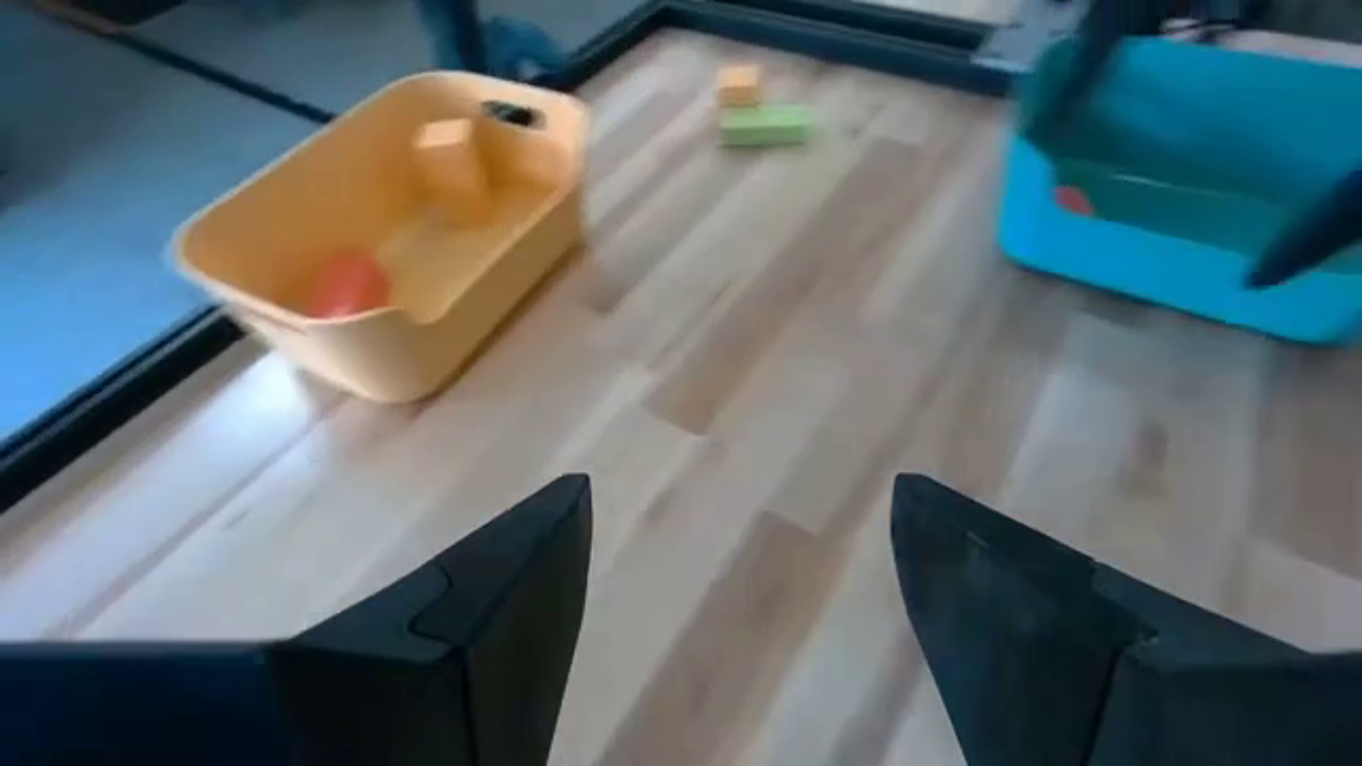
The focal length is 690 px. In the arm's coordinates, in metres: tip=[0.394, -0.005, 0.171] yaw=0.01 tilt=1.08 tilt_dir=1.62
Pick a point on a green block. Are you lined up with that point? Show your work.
Green block: pixel (773, 124)
Spot straight below the gripper: below the image
Offset right in the image ≈ 0.040 m
Offset up in the image ≈ 0.409 m
Image right, in the arm's axes = (cos(yaw), sin(yaw)) = (cos(0.01), sin(0.01)) = (1.000, 0.010)
Image up, in the arm's axes = (-sin(yaw), cos(yaw)) = (-0.010, 1.000)
Move = offset right · image right + offset up · image up = 0.040 · (1.000, 0.010) + 0.409 · (-0.010, 1.000) = (0.036, 0.409) m
New position = tip + move = (0.394, -0.005) + (0.036, 0.409) = (0.430, 0.404) m
Length of the move = √(0.036² + 0.409²) = 0.411 m
Lined up (within 0.02 m)? 0.411 ≥ 0.02, so no
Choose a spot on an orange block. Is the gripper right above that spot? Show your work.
Orange block: pixel (452, 169)
Spot straight below the gripper: below the image
Offset right in the image ≈ -0.164 m
Offset up in the image ≈ 0.324 m
Image right, in the arm's axes = (cos(yaw), sin(yaw)) = (cos(0.01), sin(0.01)) = (1.000, 0.010)
Image up, in the arm's axes = (-sin(yaw), cos(yaw)) = (-0.010, 1.000)
Move = offset right · image right + offset up · image up = -0.164 · (1.000, 0.010) + 0.324 · (-0.010, 1.000) = (-0.167, 0.322) m
New position = tip + move = (0.394, -0.005) + (-0.167, 0.322) = (0.227, 0.317) m
Length of the move = √((-0.167)² + 0.322²) = 0.363 m
Lined up (within 0.02 m)? 0.363 ≥ 0.02, so no
